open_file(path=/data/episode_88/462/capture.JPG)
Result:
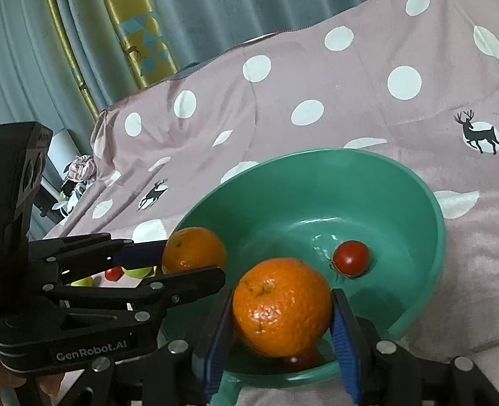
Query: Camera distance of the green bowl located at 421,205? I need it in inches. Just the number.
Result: 5.9
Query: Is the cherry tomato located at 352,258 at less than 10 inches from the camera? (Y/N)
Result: Y.
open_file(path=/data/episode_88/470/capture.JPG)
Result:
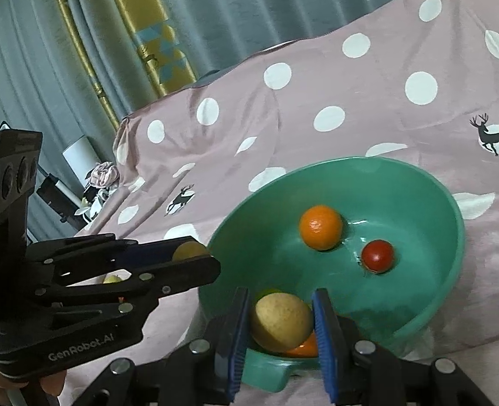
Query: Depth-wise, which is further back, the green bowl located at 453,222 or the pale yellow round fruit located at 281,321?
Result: green bowl
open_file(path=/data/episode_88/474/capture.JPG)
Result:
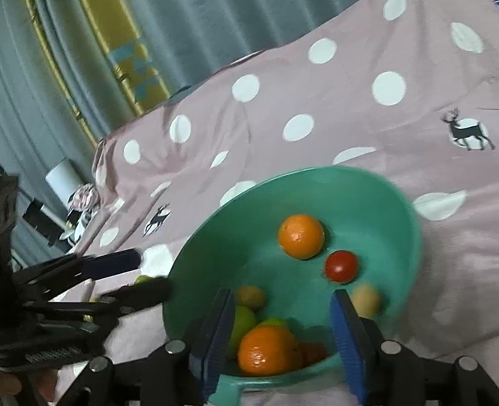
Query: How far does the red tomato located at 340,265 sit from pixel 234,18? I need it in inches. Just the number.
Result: 39.5
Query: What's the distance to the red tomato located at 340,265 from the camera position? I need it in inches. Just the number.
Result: 8.4
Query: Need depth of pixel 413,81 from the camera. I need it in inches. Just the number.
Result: 15.0
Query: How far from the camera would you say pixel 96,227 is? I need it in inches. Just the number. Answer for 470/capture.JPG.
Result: 25.3
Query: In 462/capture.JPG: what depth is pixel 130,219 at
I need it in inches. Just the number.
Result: 18.7
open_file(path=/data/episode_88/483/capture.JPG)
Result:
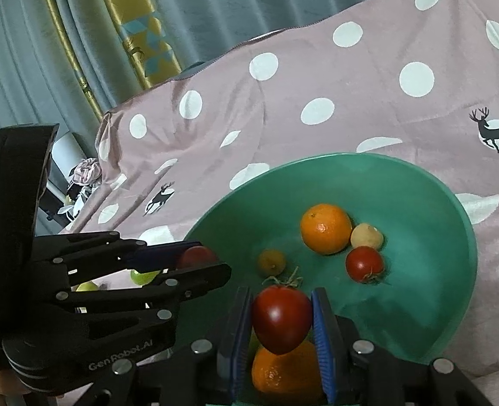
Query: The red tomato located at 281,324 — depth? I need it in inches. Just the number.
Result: 4.0
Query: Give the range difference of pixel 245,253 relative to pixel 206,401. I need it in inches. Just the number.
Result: 7.5
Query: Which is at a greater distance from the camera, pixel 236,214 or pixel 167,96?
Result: pixel 167,96
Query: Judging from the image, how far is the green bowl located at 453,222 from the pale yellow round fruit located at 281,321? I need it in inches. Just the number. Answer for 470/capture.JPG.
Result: 5.3
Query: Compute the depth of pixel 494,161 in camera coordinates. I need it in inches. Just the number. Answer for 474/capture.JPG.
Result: 9.8
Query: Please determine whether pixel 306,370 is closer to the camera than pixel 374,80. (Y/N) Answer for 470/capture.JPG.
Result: Y.
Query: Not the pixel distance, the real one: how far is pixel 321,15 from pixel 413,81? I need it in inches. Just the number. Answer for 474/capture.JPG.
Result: 25.7
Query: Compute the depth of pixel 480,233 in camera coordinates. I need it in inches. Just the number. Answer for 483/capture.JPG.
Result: 6.7
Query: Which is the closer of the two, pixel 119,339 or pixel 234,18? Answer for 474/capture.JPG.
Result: pixel 119,339
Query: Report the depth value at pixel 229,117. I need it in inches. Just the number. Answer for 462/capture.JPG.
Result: 24.0
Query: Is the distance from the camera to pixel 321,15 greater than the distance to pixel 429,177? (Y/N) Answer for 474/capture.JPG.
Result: Y.
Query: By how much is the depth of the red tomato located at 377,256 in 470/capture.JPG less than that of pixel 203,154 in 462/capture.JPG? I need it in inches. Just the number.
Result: 15.2
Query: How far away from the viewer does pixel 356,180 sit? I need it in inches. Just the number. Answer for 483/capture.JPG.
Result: 8.6
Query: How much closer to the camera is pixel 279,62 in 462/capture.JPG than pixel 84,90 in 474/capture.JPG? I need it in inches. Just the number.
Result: 16.9
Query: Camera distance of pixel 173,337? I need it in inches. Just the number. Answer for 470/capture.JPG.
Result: 10.4
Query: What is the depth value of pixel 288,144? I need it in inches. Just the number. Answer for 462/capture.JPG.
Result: 18.0
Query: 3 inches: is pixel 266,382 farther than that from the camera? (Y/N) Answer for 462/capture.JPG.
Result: Y.
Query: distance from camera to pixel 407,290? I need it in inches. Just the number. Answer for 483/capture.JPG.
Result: 6.6
